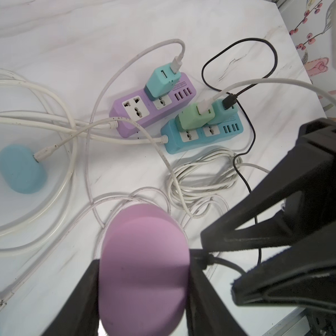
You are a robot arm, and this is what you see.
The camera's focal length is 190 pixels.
Question: Compute the displacement from the fingertips to the purple power strip at (152, 111) in the end-effector frame. (Unit: m) Use signs: + is right and up and forward.
Answer: (0.012, 0.023, 0.238)

Question: Is the teal charger at (161, 81) less than 0.1 metres from the gripper's fingertips?
Answer: nope

Question: Gripper-frame vertical error to the green charger at (195, 116), in m? Positive means up.
Answer: 0.023

Question: Which is closer, the blue power strip at (201, 139) or the blue earbud case at (20, 168), to the gripper fingertips?
Answer: blue earbud case

Question: Which way is the green charger at (195, 116) from the fingertips, left or right, and how far, in m? Use signs: + is right.
Answer: 0.072

